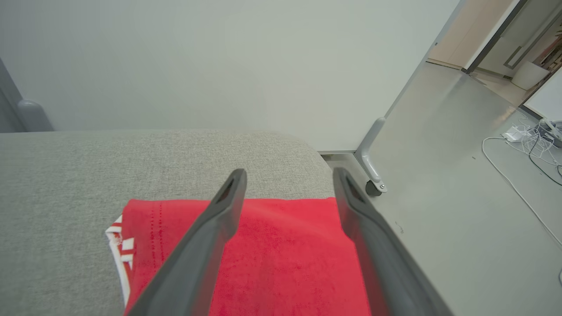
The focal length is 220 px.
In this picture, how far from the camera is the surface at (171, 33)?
Roughly 42.0 cm.
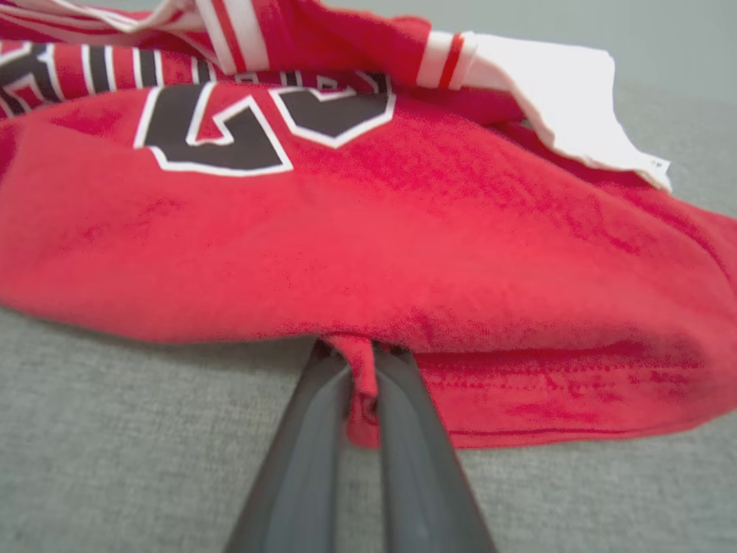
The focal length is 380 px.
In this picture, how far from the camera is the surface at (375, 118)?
Roughly 13.3 cm.
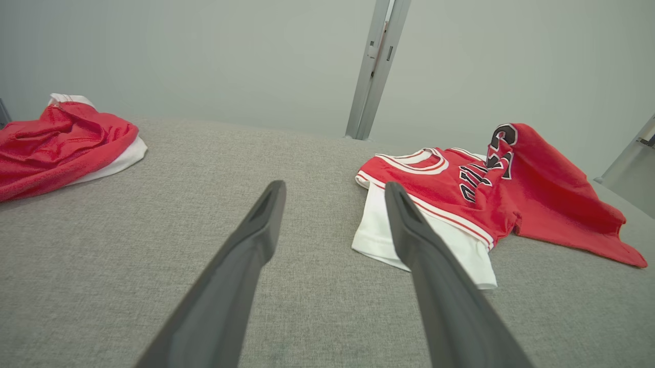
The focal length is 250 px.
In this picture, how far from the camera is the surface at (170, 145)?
Roughly 32.0 cm.
